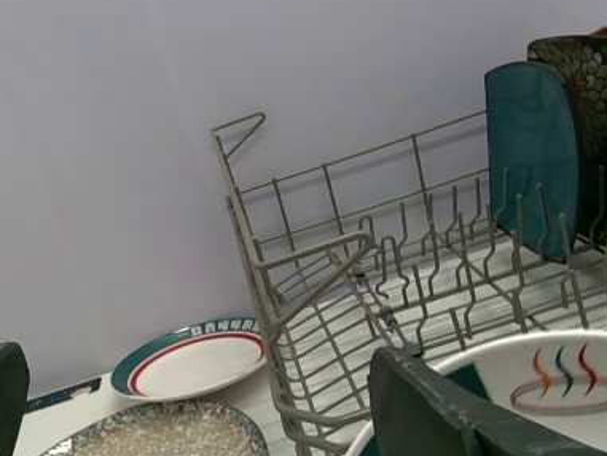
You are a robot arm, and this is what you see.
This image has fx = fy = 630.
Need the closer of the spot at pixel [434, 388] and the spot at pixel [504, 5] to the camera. The spot at pixel [434, 388]
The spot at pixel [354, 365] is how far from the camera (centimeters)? Around 61.8 cm
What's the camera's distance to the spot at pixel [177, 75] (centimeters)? Around 68.8 cm
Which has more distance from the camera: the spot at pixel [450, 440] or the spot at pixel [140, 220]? The spot at pixel [140, 220]
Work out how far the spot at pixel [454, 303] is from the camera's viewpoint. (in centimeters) Around 66.2 cm
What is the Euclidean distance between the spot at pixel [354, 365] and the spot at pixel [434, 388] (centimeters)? Around 51.8 cm
